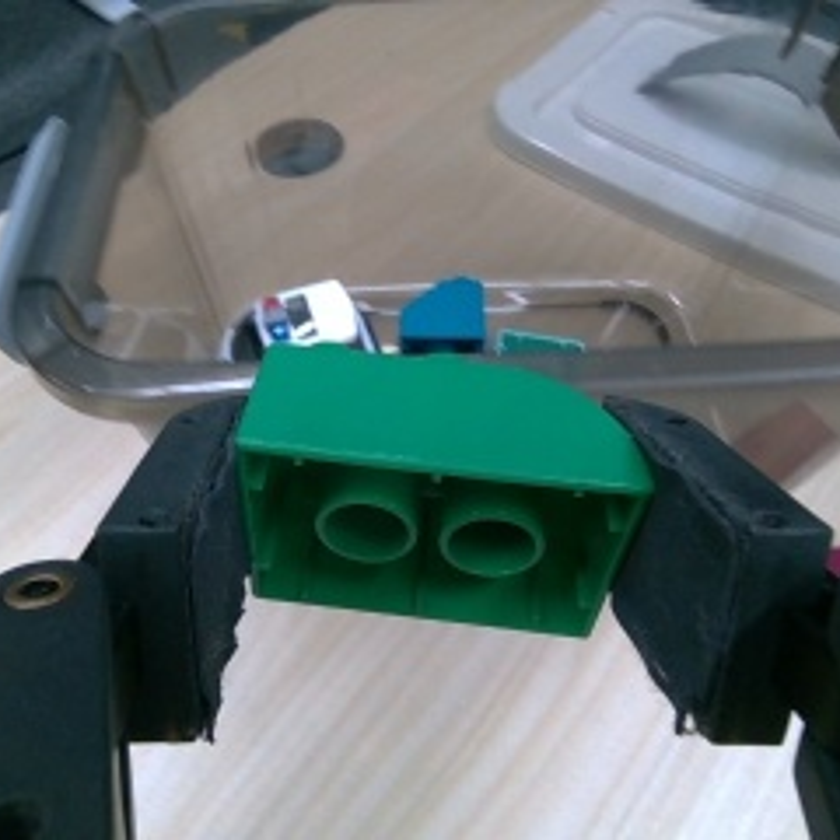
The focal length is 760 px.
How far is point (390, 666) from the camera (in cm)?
25.1
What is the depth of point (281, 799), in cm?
23.0
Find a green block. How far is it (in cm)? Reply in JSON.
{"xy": [442, 491], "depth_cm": 9.5}
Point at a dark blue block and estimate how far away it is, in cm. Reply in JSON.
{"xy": [442, 316], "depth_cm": 28.6}
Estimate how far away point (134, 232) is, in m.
0.235
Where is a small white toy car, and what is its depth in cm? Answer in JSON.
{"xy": [313, 316], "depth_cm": 28.1}
